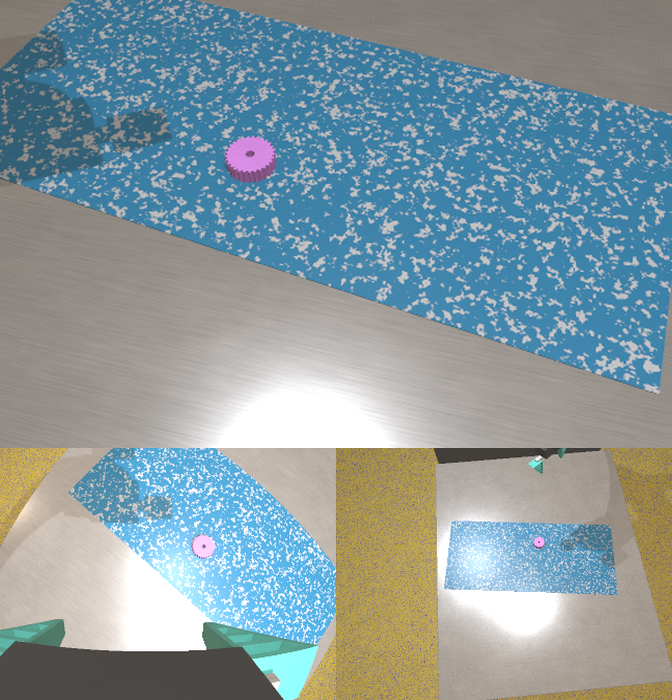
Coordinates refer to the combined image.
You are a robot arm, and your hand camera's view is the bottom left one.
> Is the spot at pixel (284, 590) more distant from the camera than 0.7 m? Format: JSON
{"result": false}
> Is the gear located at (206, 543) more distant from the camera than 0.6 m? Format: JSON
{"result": false}
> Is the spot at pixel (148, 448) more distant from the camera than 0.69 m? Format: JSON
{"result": false}
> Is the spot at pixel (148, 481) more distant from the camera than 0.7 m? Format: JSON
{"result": false}
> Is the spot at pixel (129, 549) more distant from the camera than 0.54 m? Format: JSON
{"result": false}
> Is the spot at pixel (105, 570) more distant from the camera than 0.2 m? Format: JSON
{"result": true}
